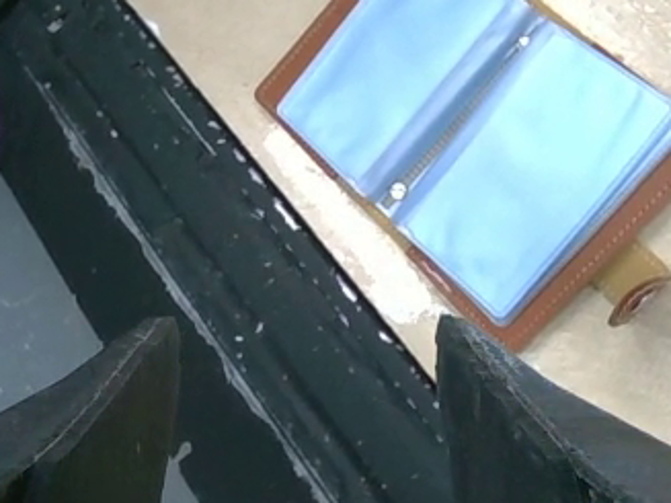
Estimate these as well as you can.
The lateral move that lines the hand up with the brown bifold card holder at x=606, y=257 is 10.2 cm right.
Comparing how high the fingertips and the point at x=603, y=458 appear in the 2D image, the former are higher.
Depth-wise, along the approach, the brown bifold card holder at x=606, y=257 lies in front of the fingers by 8.9 cm.
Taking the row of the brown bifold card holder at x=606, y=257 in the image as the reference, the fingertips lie below it.
